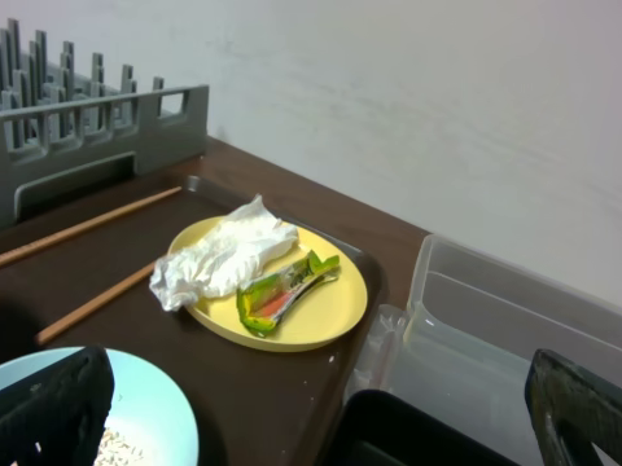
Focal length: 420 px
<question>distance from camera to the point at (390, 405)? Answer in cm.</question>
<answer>Approximately 27.0 centimeters</answer>
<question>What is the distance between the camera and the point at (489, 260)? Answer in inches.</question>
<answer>Approximately 13.8 inches</answer>
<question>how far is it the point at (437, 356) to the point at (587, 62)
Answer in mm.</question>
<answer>Approximately 390 millimeters</answer>
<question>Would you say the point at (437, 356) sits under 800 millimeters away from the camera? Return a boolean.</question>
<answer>True</answer>
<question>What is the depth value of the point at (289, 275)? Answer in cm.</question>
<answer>Approximately 39.3 centimeters</answer>
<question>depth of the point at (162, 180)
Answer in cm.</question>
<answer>Approximately 50.7 centimeters</answer>
